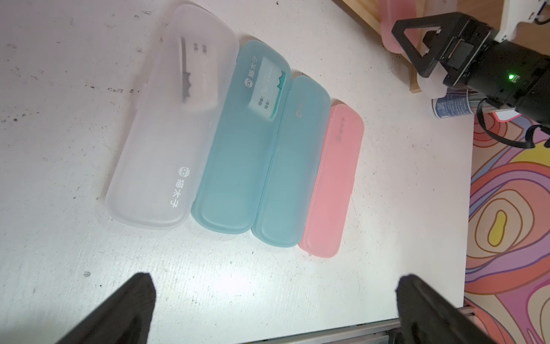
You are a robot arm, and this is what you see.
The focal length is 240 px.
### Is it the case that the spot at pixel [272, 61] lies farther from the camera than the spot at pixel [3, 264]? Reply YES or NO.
YES.

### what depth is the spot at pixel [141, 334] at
9.2 centimeters.

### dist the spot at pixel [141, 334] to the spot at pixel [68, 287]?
18.7 centimeters.

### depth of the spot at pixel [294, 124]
32.1 centimeters.

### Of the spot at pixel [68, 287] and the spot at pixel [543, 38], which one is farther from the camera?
The spot at pixel [543, 38].

